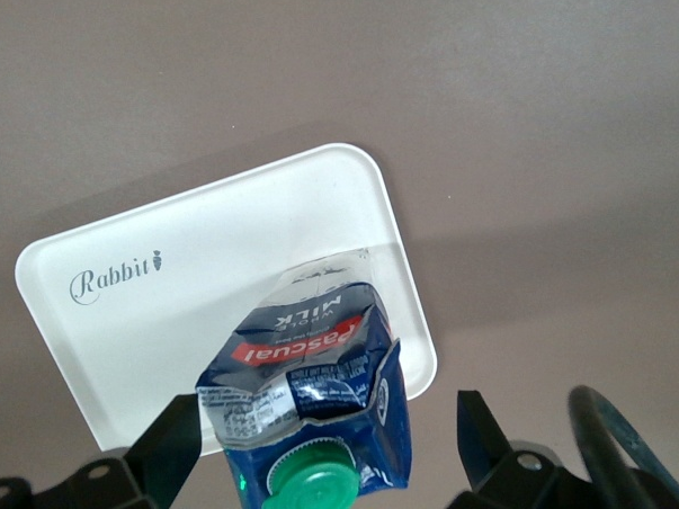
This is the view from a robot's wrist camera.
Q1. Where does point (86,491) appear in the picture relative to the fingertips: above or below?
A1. In the picture, point (86,491) is below the fingertips.

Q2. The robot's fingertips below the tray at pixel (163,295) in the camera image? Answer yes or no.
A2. Yes.

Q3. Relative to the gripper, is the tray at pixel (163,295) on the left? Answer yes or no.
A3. Yes.

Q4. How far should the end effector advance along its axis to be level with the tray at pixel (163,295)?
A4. 7.5 inches ahead.

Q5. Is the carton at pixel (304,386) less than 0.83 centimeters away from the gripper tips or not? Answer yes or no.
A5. No.

